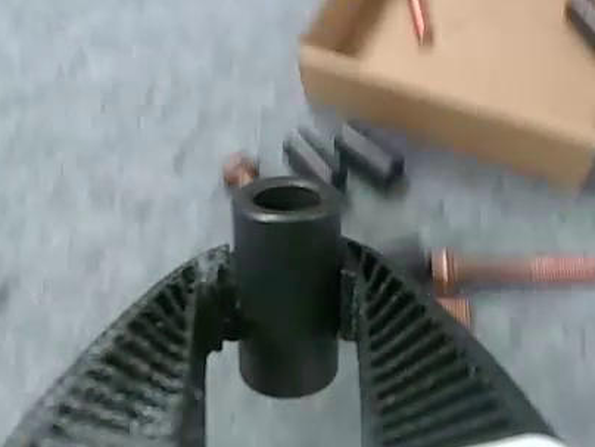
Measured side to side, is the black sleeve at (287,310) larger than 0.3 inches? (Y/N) Y
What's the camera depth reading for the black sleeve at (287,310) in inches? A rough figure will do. 5 inches
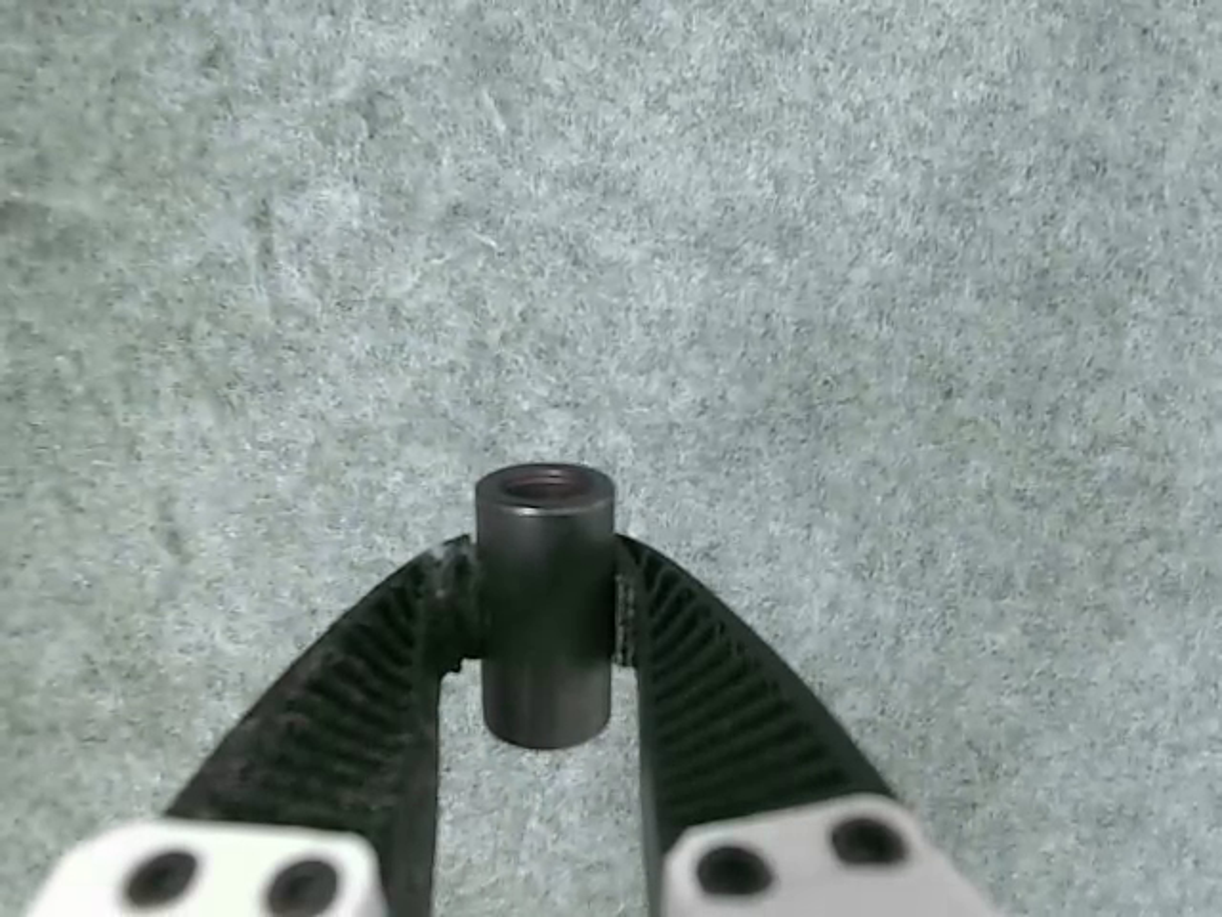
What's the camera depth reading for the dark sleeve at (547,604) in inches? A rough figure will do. 5 inches
